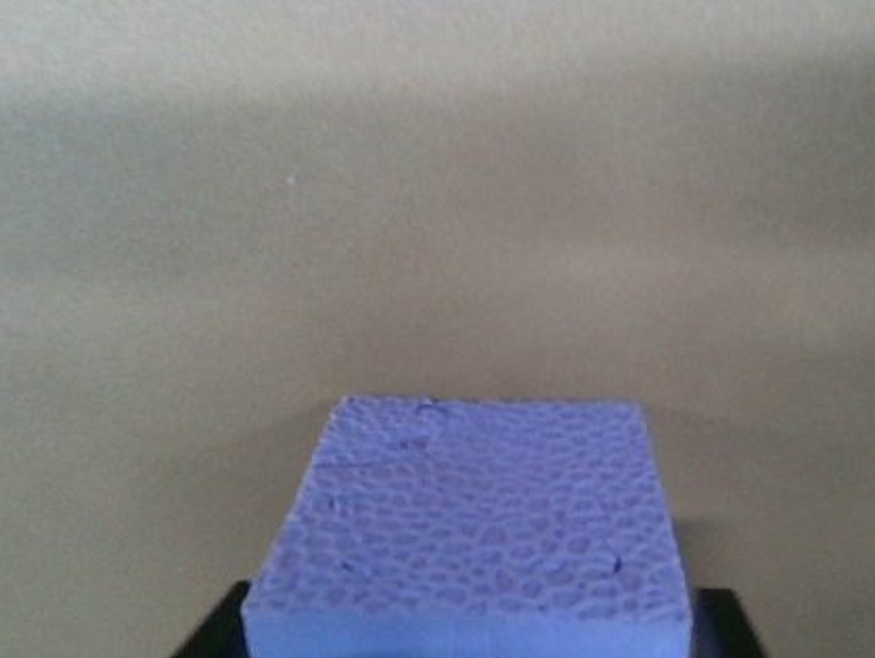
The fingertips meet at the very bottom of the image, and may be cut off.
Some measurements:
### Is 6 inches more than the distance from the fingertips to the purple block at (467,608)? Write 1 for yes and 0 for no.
1

